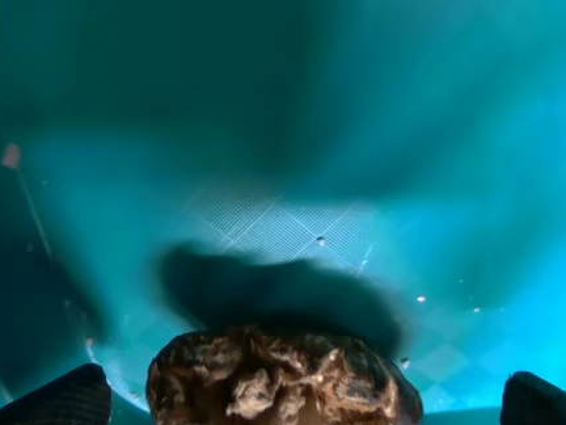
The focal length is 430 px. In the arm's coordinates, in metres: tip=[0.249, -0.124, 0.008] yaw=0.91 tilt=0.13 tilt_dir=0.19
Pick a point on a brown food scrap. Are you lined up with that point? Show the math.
Brown food scrap: at (279, 392)
Spot straight below the gripper: (303, 387)
Offset right in the picture ≈ -0.005 m
Offset up in the picture ≈ 0.006 m
Picture right, in the arm's axes = (cos(yaw), sin(yaw)) = (cos(0.91), sin(0.91)) = (0.614, 0.790)
Picture up, in the arm's axes = (-sin(yaw), cos(yaw)) = (-0.790, 0.614)
Move = offset right * picture right + offset up * picture up = -0.005 * (0.614, 0.790) + 0.006 * (-0.790, 0.614) = (-0.008, 0.000) m
New position = tip + move = (0.249, -0.124) + (-0.008, 0.000) = (0.241, -0.124) m
Distance to move = sqrt((-0.008)^2 + 0.000^2) = 0.008 m
Lined up (within 0.02 m)? 0.008 < 0.02, so yes
